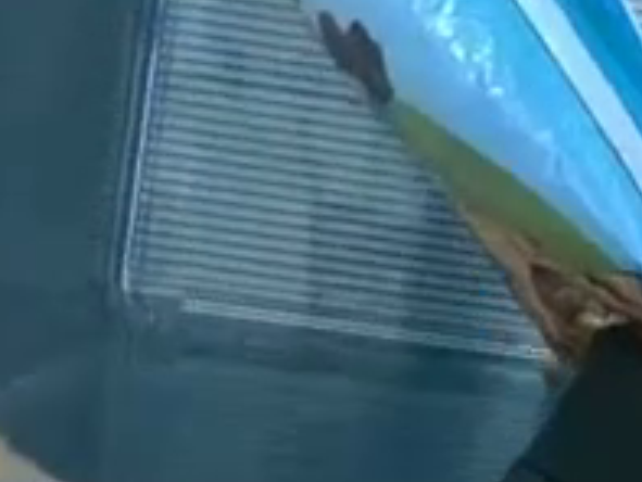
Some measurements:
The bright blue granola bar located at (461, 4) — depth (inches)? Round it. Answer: 4 inches
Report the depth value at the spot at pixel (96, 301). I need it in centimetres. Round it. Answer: 29 centimetres
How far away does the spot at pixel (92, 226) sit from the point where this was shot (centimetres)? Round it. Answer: 28 centimetres
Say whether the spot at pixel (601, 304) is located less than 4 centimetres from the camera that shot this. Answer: nope
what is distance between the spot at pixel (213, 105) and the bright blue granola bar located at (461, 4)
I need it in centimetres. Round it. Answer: 17 centimetres
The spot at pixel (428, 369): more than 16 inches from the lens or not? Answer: nope
